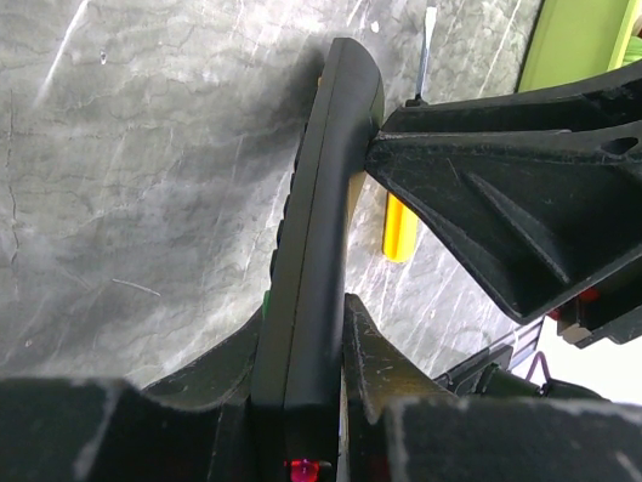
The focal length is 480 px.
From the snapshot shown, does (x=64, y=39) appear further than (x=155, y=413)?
Yes

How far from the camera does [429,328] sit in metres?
0.406

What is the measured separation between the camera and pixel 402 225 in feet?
0.961

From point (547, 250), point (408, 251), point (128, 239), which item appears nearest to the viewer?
point (547, 250)

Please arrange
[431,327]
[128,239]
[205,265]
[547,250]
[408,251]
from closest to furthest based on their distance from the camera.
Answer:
1. [547,250]
2. [128,239]
3. [205,265]
4. [408,251]
5. [431,327]

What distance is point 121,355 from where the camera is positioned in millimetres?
178

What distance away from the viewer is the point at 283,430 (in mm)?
79

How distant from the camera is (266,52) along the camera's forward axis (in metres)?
0.192

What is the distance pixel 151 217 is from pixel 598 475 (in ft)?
0.539

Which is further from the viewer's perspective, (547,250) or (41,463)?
(547,250)

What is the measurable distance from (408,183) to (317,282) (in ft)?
0.267

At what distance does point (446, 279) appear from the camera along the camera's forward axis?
0.406 meters

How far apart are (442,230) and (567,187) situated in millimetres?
43

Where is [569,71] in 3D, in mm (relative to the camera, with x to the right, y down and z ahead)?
(198, -135, 370)

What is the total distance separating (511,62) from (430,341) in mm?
247

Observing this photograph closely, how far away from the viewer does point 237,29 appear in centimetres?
17.8

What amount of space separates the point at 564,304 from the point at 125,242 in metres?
0.152

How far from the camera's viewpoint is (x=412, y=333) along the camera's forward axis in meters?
0.380

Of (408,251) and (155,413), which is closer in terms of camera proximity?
(155,413)

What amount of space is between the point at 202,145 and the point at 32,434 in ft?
0.519

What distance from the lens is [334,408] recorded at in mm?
82

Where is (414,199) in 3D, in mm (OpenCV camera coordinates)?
(33, -15, 168)

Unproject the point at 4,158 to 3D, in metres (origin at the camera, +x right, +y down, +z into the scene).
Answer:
(-0.087, -0.023, 0.132)
